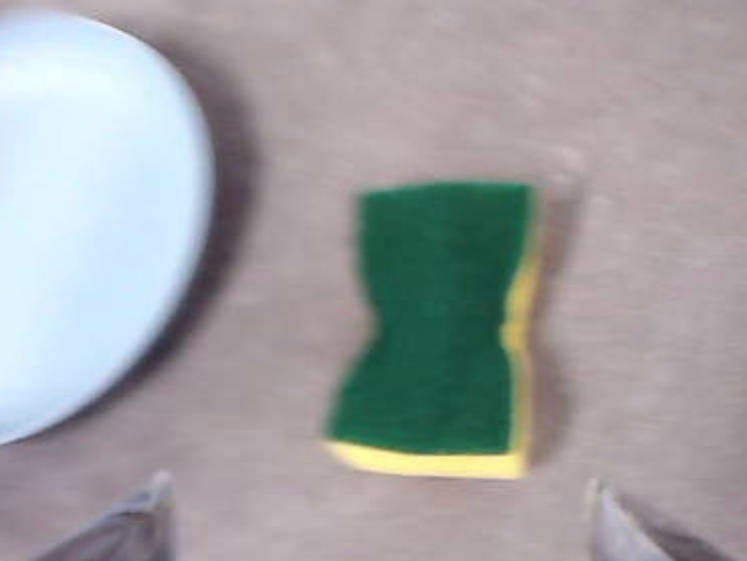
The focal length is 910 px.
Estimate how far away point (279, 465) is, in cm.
34.7
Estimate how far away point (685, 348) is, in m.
0.313
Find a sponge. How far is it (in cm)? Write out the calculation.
Location: (435, 398)
Opposite edges: (425, 475), (442, 183)
Apparent span = sqrt((442 - 425)^2 + (475 - 183)^2) = 292 px
True span: about 10.3 cm
Distance from the camera = focal length * true span / apparent span = 910 * 10.3 / 292 = 32.1 cm
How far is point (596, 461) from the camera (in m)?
0.310
